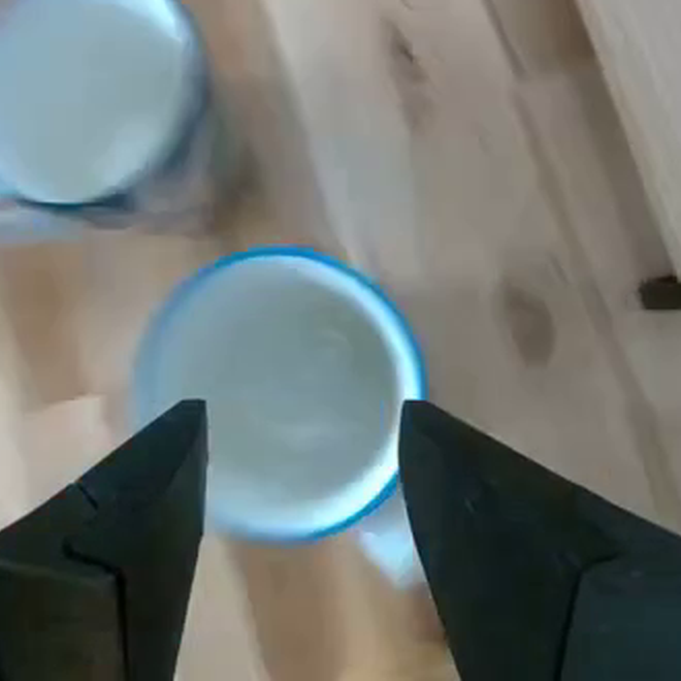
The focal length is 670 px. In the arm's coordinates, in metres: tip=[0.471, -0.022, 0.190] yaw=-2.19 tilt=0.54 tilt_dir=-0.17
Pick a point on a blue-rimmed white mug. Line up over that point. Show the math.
Blue-rimmed white mug: at (281, 397)
Spot straight below the gripper: (367, 419)
Gap right in the picture: about -0.028 m
Gap up in the picture: about 0.006 m
Picture right, in the arm's axes = (cos(yaw), sin(yaw)) = (cos(-2.19), sin(-2.19)) = (-0.580, -0.814)
Picture up, in the arm's axes = (-sin(yaw), cos(yaw)) = (0.814, -0.580)
Move = gap right * picture right + gap up * picture up = -0.028 * (-0.580, -0.814) + 0.006 * (0.814, -0.580) = (0.021, 0.019) m
Goal = tip + move = (0.471, -0.022) + (0.021, 0.019) = (0.492, -0.003) m
Distance to move = sqrt(0.021^2 + 0.019^2) = 0.028 m
Lined up already (within 0.02 m)? 0.028 >= 0.02, so no
